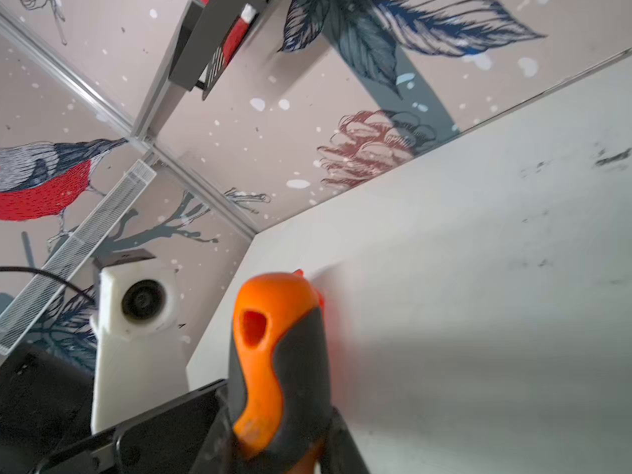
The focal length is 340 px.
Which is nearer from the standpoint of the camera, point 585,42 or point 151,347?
point 151,347

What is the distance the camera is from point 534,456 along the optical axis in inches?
9.79

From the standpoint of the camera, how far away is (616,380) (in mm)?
244

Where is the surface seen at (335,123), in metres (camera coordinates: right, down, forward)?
(0.034, -0.205, 0.655)

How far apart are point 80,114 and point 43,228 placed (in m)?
0.289

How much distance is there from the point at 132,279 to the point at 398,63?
20.30 inches

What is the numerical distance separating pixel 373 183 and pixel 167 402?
0.540 metres

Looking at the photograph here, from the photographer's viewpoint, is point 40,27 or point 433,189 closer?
point 433,189

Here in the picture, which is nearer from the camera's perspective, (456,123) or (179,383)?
(179,383)

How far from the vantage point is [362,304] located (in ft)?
1.523

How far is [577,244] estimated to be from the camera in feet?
1.032

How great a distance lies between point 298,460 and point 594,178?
0.383 meters

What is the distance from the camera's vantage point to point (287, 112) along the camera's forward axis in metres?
0.675

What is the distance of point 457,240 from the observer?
0.415m

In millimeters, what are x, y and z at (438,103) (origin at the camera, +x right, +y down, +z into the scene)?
(191, -200, 558)

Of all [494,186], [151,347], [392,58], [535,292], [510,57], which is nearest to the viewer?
[151,347]

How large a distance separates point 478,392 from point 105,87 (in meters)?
0.947

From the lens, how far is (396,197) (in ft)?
1.837

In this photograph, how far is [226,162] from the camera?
85.4 cm

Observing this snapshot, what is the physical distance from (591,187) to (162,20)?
2.285 ft

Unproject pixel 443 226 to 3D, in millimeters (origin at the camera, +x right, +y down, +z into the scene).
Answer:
(157, -13, 444)

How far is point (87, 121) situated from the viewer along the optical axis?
792 millimetres

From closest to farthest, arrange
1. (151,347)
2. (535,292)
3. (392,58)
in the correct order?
(151,347) → (535,292) → (392,58)
